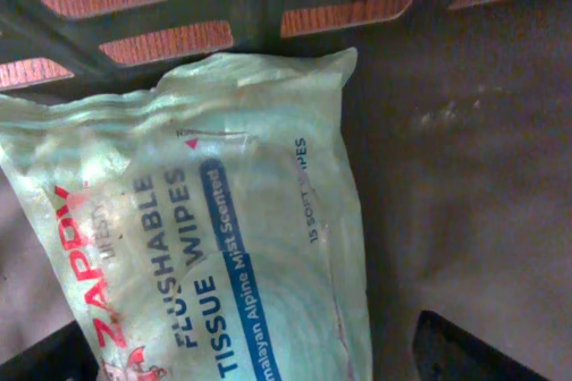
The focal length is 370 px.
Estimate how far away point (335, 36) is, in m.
0.085
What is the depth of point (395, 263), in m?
0.106
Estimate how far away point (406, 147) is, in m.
0.100
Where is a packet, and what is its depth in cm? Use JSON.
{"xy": [182, 180], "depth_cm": 6.9}
